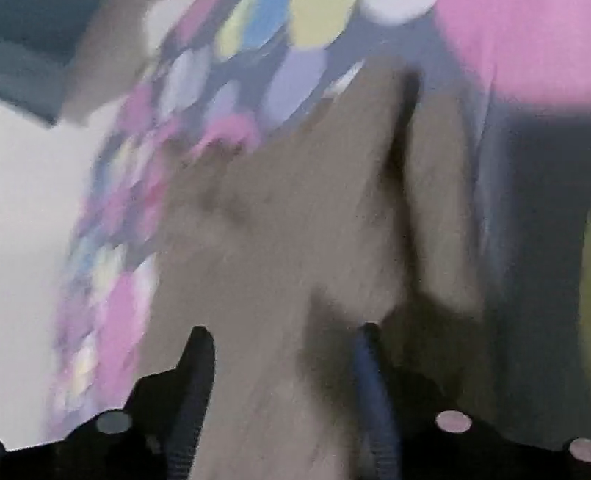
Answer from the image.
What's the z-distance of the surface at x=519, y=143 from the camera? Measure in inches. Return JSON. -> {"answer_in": 6.0}
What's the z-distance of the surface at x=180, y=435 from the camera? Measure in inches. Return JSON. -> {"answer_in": 3.3}
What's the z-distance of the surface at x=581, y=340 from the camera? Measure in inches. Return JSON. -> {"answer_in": 4.5}
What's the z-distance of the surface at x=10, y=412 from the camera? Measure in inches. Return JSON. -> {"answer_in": 38.4}
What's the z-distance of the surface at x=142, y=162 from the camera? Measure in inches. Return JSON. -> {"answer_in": 25.1}
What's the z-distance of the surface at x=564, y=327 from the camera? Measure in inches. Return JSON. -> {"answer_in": 4.8}
